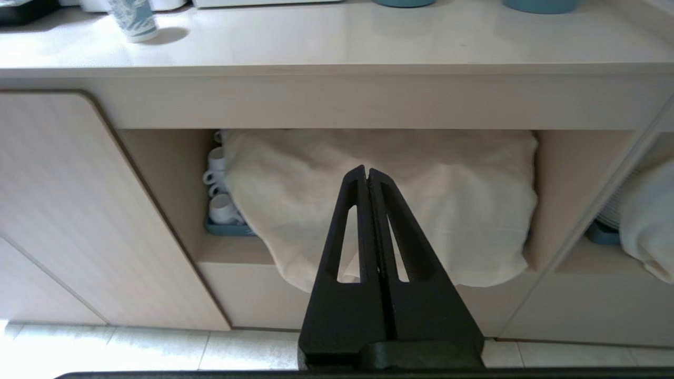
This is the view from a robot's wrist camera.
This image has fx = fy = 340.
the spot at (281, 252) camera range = 79.9 cm
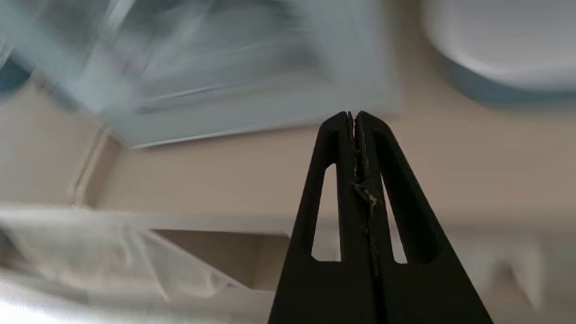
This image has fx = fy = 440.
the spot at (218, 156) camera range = 59.5 cm
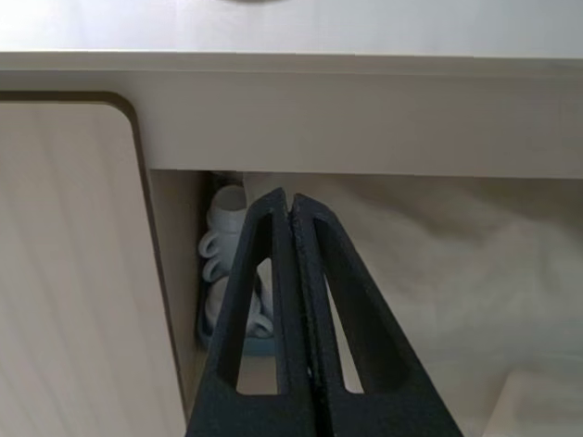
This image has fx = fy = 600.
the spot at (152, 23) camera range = 42.9 cm
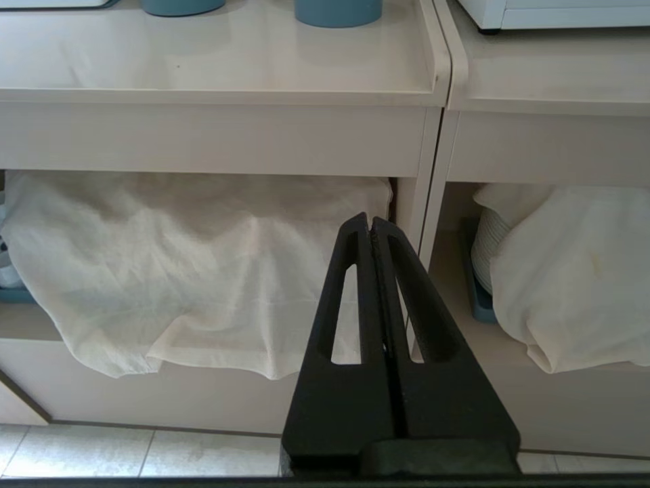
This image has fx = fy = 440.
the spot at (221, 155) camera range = 49.4 cm
